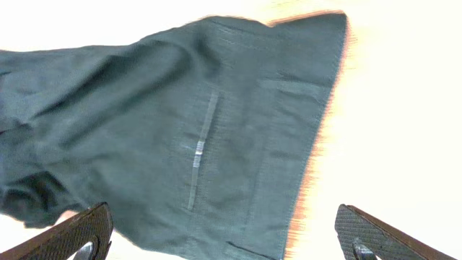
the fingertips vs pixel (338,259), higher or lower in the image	higher
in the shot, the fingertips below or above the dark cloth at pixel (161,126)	below
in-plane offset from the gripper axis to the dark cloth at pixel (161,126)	8cm left and 4cm down
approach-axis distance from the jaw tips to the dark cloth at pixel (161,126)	17cm
